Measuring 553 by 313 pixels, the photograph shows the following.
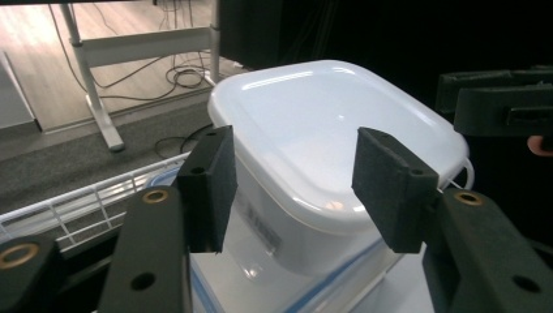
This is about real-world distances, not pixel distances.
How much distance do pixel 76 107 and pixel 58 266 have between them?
1.883 meters

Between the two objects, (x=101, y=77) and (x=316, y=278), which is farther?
(x=101, y=77)

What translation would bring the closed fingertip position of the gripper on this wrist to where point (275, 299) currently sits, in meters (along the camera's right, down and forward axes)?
(-0.005, 0.076, 0.034)

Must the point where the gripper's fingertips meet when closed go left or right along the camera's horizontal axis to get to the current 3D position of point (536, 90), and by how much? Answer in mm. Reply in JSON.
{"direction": "right", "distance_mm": 117}

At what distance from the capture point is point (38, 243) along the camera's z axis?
0.063 meters

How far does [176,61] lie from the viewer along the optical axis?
83.62 inches

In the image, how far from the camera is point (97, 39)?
137.5 cm

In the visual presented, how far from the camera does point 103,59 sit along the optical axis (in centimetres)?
145.0

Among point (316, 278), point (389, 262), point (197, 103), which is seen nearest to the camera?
point (316, 278)

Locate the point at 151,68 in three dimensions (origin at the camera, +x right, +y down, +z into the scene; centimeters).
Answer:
(-89.2, -63.1, 201.6)

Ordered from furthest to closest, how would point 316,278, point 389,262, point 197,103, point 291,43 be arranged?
point 197,103, point 291,43, point 389,262, point 316,278

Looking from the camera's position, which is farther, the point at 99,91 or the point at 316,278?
the point at 99,91

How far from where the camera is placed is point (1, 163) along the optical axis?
123.1cm

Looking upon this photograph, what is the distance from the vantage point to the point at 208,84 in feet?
6.567

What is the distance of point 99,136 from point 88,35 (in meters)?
0.995

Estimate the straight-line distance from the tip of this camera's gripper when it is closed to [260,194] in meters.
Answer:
0.063

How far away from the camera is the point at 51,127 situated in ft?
4.728

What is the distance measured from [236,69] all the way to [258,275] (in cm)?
222.6

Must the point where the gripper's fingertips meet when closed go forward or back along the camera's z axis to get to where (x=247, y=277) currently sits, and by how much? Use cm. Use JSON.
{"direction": "forward", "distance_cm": 4.0}

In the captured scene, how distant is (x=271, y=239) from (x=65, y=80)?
2.107 meters

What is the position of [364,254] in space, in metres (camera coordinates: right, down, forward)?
(0.053, 0.059, 0.170)

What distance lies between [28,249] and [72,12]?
1535 mm

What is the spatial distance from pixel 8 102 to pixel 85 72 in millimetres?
334

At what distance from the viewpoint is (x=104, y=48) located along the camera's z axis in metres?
1.422

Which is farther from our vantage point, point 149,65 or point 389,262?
point 149,65

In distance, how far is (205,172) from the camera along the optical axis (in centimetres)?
8.1

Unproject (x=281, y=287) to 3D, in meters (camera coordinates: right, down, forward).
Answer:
(0.002, 0.068, 0.146)
